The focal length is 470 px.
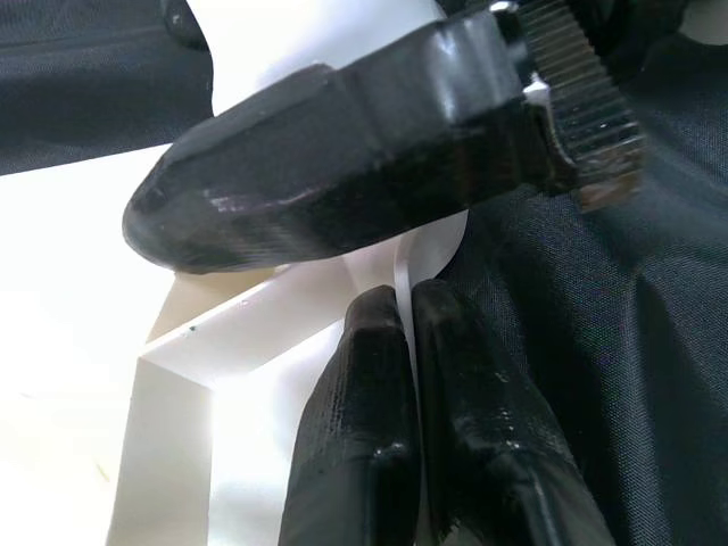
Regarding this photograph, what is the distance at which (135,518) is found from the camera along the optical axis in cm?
8.7

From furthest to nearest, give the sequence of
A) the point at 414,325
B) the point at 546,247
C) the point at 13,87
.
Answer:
1. the point at 13,87
2. the point at 546,247
3. the point at 414,325

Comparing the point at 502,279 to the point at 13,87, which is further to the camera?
the point at 13,87

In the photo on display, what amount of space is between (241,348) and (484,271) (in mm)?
64

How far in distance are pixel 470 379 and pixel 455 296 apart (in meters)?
0.024

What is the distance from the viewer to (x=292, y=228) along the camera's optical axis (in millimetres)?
60

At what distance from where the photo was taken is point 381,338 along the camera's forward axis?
0.233 feet

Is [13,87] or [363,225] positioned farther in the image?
[13,87]

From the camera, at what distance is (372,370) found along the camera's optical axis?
65 mm

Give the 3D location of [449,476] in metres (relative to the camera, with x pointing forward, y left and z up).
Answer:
(0.058, -0.010, -0.026)

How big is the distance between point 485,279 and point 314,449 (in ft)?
0.239

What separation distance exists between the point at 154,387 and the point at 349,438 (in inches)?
2.57

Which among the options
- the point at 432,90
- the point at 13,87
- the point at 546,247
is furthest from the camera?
the point at 13,87

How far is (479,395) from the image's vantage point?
2.32 inches

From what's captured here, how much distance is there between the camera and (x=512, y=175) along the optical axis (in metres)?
0.060

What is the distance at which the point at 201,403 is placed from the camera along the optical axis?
0.381 ft

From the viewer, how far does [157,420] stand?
100 mm

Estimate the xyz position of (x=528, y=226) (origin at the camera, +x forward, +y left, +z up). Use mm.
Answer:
(117, -40, 11)

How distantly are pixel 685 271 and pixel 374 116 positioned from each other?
9.0cm

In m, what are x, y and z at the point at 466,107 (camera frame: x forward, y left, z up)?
(0.052, -0.011, 0.018)

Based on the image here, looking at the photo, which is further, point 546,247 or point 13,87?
point 13,87

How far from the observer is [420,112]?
5.3cm

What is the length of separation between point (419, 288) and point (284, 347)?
0.047 meters
